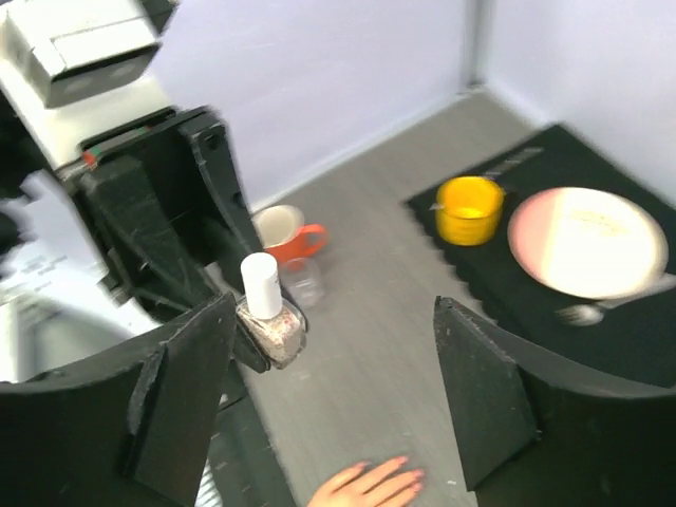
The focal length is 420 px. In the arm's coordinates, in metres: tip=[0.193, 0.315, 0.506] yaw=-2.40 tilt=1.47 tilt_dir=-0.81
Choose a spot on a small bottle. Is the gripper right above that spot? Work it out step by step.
Small bottle: pixel (273, 321)
Where the gripper would land: (400, 467)
Gap right in the picture ≈ -0.037 m
Gap up in the picture ≈ 0.015 m
Picture right, in the arm's axes = (cos(yaw), sin(yaw)) = (cos(-2.40), sin(-2.40)) = (-0.737, -0.675)
Picture up, in the arm's axes = (-sin(yaw), cos(yaw)) = (0.675, -0.737)
Move = gap right × picture right + gap up × picture up = -0.037 × (-0.737, -0.675) + 0.015 × (0.675, -0.737) = (0.037, 0.014) m
New position = tip + move = (0.193, 0.315) + (0.037, 0.014) = (0.230, 0.329) m
Length of the move = √(0.037² + 0.014²) = 0.040 m
Lined up (within 0.02 m)? 0.040 ≥ 0.02, so no
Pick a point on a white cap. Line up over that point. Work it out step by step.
White cap: pixel (259, 266)
Where the gripper would land: (400, 467)
Gap right in the picture ≈ -0.035 m
Gap up in the picture ≈ 0.028 m
Picture right, in the arm's axes = (cos(yaw), sin(yaw)) = (cos(-2.40), sin(-2.40)) = (-0.737, -0.675)
Picture up, in the arm's axes = (-sin(yaw), cos(yaw)) = (0.675, -0.737)
Move = gap right × picture right + gap up × picture up = -0.035 × (-0.737, -0.675) + 0.028 × (0.675, -0.737) = (0.045, 0.003) m
New position = tip + move = (0.193, 0.315) + (0.045, 0.003) = (0.238, 0.318) m
Length of the move = √(0.045² + 0.003²) = 0.045 m
Lined up before the move (within 0.02 m)? 0.045 ≥ 0.02, so no
